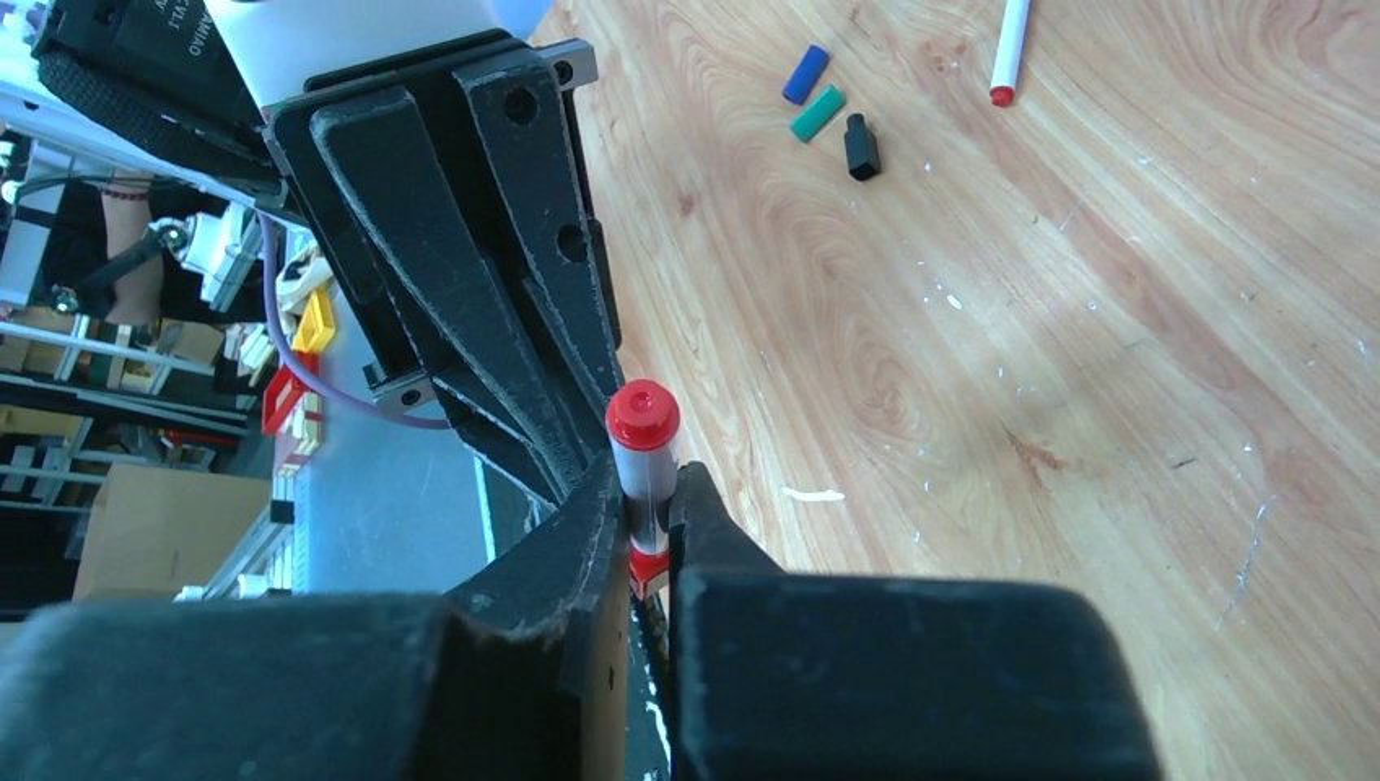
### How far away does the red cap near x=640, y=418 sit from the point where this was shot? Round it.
4 inches.

